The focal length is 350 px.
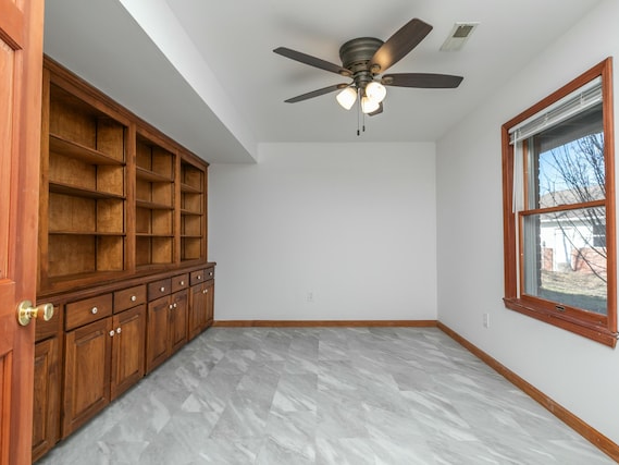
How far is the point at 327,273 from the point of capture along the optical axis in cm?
452

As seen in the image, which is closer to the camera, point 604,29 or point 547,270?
point 604,29

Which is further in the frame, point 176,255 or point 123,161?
point 176,255

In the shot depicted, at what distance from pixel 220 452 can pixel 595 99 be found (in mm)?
2863

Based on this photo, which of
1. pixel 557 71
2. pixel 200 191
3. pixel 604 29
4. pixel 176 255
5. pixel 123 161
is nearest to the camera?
pixel 604 29

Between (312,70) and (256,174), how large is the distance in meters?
2.18

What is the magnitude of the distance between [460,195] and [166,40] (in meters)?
3.07

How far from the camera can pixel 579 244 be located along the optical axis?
7.00 feet

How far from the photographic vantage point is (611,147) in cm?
177

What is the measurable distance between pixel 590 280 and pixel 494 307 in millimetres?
1037

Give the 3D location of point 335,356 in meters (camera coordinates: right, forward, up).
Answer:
(0.26, 3.36, -1.21)

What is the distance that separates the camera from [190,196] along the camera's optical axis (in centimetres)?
450

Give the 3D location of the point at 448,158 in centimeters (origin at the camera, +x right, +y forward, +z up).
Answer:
(165, 404, 87)

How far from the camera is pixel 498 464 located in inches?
68.3

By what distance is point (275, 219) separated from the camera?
455cm

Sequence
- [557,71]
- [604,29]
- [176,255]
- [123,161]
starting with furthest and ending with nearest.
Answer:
[176,255] → [123,161] → [557,71] → [604,29]

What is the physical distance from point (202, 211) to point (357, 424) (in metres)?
3.19

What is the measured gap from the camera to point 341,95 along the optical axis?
7.40 feet

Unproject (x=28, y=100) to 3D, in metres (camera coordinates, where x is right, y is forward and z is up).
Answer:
(-0.74, 0.94, 0.35)

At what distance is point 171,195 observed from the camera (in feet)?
12.0

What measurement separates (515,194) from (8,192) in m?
3.01

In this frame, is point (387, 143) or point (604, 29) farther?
point (387, 143)

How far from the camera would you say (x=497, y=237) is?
2.94m
